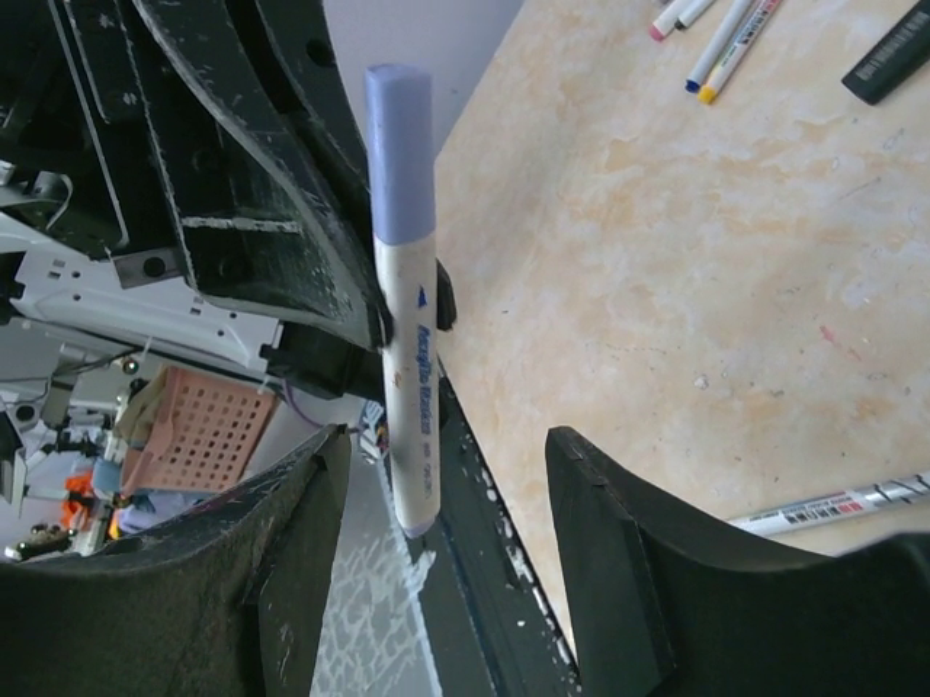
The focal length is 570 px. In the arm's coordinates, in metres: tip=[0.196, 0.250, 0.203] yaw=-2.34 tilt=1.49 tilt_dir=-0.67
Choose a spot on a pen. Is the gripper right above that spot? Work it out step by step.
Pen: at (398, 90)
Spot straight below the gripper: (450, 430)
Gap right in the picture ≈ 0.059 m (measured parallel to the ground, though from here the point appears left of the landing spot)
Gap up in the picture ≈ 0.025 m
Picture right, in the arm's axes = (cos(yaw), sin(yaw)) = (cos(-2.34), sin(-2.34)) = (-0.696, -0.718)
Picture up, in the arm's axes = (-sin(yaw), cos(yaw)) = (0.718, -0.696)
Move = gap right × picture right + gap up × picture up = 0.059 × (-0.696, -0.718) + 0.025 × (0.718, -0.696) = (-0.023, -0.060) m
New position = tip + move = (0.196, 0.250) + (-0.023, -0.060) = (0.173, 0.190) m
Distance to move = √((-0.023)² + (-0.060)²) = 0.064 m
Lined up (within 0.02 m)? 0.064 ≥ 0.02, so no
